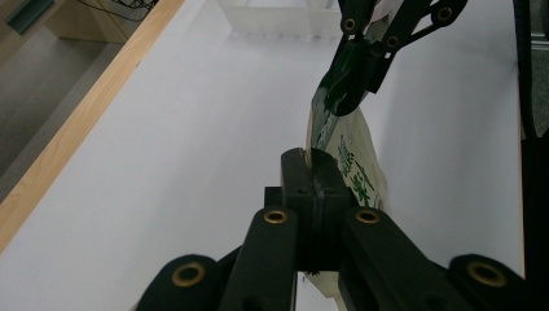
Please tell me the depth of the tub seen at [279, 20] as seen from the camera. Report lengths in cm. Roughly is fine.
37 cm
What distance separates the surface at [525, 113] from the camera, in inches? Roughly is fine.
12 in
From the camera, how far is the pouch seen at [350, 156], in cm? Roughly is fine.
17 cm
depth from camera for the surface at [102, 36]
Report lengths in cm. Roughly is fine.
154 cm
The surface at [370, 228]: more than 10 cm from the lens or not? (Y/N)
N
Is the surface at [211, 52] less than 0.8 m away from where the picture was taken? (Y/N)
Y
